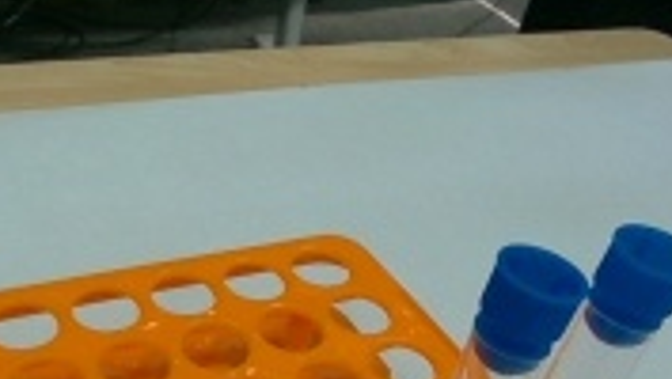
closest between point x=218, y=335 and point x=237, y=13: point x=218, y=335
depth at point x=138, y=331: 0.21 meters
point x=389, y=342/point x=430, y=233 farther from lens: point x=430, y=233
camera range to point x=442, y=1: 2.72 meters
